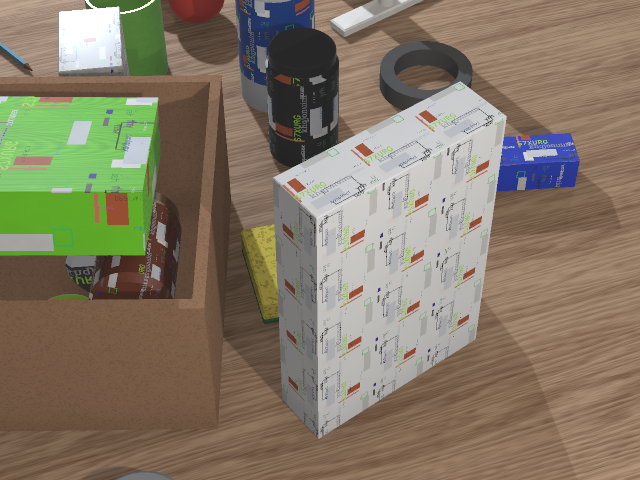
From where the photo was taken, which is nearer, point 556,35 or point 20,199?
point 20,199

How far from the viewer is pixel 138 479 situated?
103.5 centimetres

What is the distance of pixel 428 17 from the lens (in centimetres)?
154.3

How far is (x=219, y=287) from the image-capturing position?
3.765 ft

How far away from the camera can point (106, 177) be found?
3.297 ft

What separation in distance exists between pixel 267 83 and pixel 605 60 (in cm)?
44.9

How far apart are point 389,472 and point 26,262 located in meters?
0.441

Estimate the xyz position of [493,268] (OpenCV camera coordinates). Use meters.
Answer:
(0.178, 0.029, 1.247)

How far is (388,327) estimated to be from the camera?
1061 millimetres

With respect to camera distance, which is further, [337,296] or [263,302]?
[263,302]

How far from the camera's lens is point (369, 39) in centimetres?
151.3

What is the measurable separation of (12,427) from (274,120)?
1.407ft

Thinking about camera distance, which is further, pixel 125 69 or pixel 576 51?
pixel 576 51

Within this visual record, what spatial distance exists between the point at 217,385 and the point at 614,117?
59.3cm

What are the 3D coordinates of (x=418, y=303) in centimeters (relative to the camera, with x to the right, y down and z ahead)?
(8.6, 5.6, 106.9)

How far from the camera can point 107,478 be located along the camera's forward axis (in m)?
1.076

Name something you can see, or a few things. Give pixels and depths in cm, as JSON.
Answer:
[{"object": "box", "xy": [384, 254], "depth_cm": 98.6}]

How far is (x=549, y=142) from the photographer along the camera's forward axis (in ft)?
4.329
